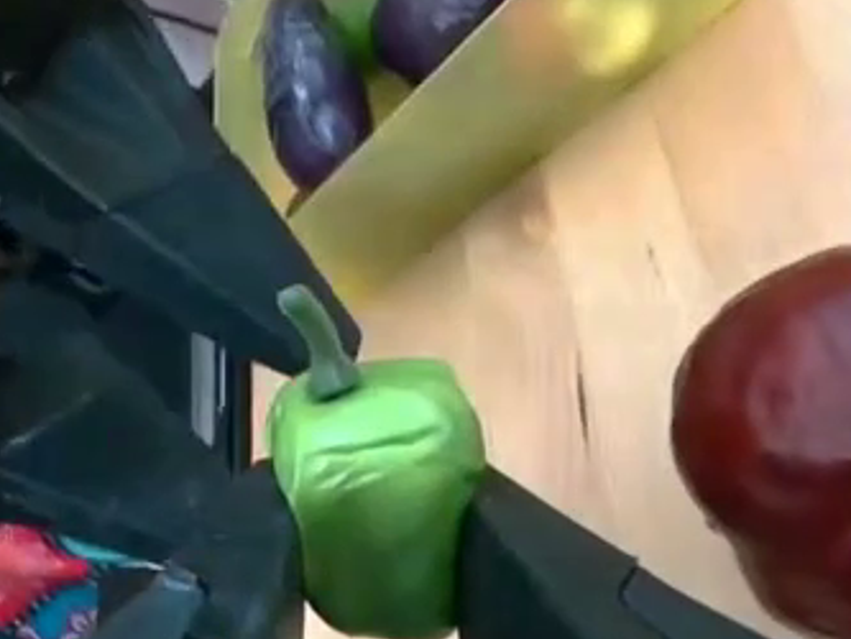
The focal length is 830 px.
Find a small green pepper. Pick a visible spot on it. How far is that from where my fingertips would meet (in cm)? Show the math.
Where the fingertips would meet: at (386, 499), depth ≈ 10.9 cm
Small green pepper: at (374, 492), depth ≈ 8.6 cm
Ahead = object depth - fingertip depth = 8.6 - 10.9 = -2.3 cm
Right of the fingertips ≈ -0.3 cm
Down from the fingertips ≈ -0.5 cm
Straight-line distance = √(ahead² + right² + down²) = √((-2.3)² + (-0.3)² + (-0.5)²) = 2.4 cm
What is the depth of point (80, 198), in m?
0.109
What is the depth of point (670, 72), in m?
0.272
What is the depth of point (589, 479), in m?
0.266
